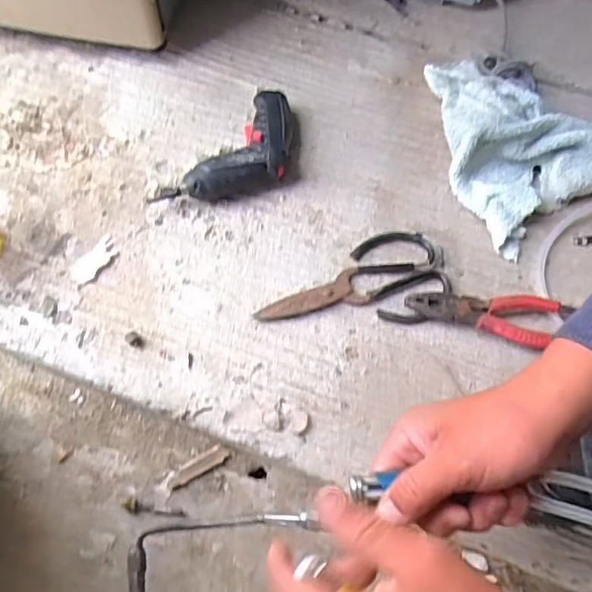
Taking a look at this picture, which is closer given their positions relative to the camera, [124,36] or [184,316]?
[184,316]

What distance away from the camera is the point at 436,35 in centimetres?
74.6

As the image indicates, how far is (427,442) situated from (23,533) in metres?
0.368

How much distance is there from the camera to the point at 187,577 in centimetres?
46.7

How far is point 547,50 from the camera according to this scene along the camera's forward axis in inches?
29.26

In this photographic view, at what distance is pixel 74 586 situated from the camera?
1.510ft

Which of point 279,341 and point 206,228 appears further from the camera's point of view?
point 206,228

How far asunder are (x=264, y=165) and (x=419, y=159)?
7.87 inches

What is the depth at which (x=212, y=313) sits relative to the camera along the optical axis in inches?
21.82

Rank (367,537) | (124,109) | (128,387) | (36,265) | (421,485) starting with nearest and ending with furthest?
(367,537), (421,485), (128,387), (36,265), (124,109)

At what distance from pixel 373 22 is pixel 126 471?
26.11 inches

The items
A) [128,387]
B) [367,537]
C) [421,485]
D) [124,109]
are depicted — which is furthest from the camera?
[124,109]

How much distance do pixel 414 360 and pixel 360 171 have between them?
24.5cm

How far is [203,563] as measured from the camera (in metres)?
0.471

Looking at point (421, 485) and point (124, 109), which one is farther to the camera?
point (124, 109)

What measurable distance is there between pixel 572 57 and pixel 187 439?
70.5 cm

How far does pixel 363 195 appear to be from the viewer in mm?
632

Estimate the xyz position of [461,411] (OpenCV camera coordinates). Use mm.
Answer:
(104, 73, 342)

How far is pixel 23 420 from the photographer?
52.2 centimetres

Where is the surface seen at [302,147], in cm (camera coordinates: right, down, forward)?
(0.8, -18.0, 65.5)

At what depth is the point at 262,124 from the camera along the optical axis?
0.638 m

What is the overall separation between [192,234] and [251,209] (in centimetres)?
7.3

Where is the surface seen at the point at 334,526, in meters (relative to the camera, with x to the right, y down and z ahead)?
(0.020, 0.123, 0.289)
